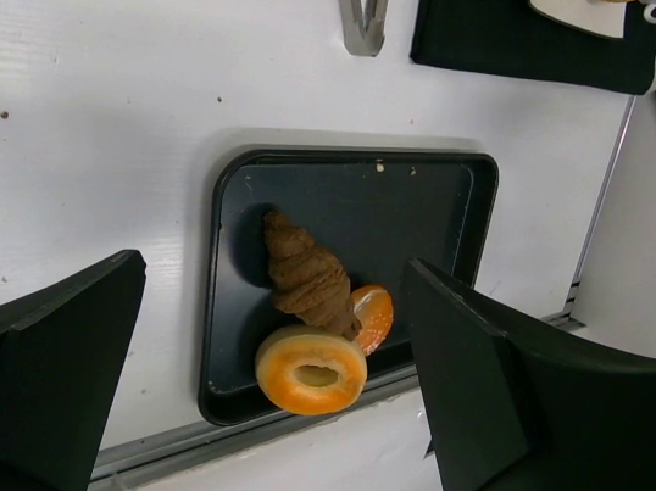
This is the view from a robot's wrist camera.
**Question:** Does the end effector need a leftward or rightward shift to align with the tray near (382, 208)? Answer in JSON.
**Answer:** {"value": "right"}

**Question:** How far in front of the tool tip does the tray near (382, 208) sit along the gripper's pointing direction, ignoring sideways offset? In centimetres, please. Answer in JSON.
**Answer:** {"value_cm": 21.6}

